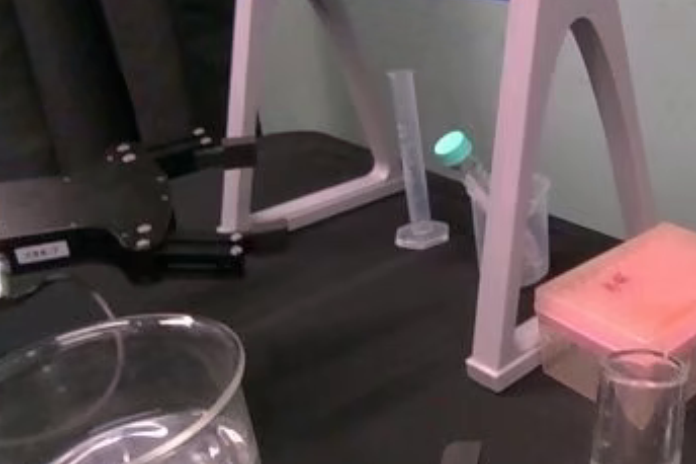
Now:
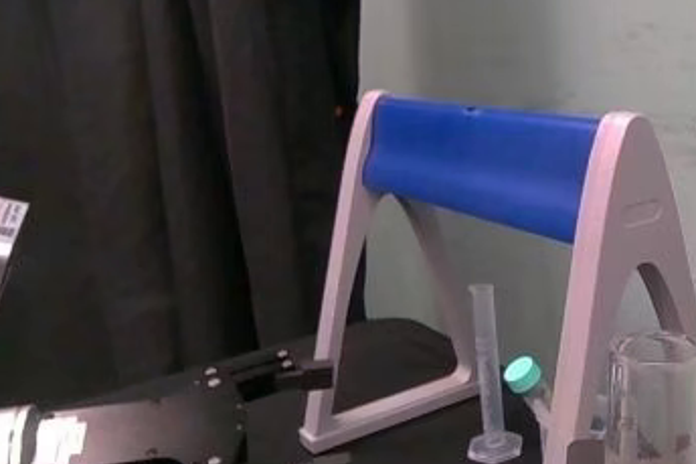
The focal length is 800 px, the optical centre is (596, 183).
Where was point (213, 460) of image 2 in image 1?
[143, 227]
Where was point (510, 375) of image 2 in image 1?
[441, 150]
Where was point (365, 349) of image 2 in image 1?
[271, 157]
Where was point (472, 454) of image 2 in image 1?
[400, 242]
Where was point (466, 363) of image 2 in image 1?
[384, 160]
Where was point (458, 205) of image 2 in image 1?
out of view
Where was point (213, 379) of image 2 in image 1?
[127, 155]
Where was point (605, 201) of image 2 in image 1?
out of view
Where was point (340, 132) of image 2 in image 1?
out of view
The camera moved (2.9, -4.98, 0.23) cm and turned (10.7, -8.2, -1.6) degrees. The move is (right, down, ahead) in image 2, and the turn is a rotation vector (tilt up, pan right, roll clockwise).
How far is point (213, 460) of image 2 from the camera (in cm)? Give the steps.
In image 1: (143, 227)
Lens distortion: small
Without the rotation = (143, 227) rotated by (-10.7, 8.2, 1.6) degrees = (272, 361)
Disparity in y = 361 − 460 = -99 px
Pixels from centre = 361 − 183 = 178 px
Depth = (focal length × move down − pixels from centre × move ahead) / disparity = (800 × (-4.98) − 178 × 0.23) / (-99) = (-3984 − 40.94) / (-99) = -4024.94 / (-99) = 40.7 cm
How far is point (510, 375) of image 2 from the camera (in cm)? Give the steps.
In image 1: (441, 150)
Lens distortion: small
Without the rotation = (441, 150) rotated by (-10.7, 8.2, 1.6) degrees = (556, 297)
Disparity in y = 297 − 375 = -78 px
Pixels from centre = 297 − 183 = 114 px
Depth = (focal length × move down − pixels from centre × move ahead) / disparity = (800 × (-4.98) − 114 × 0.23) / (-78) = (-3984 − 26.22) / (-78) = -4010.22 / (-78) = 51.4 cm
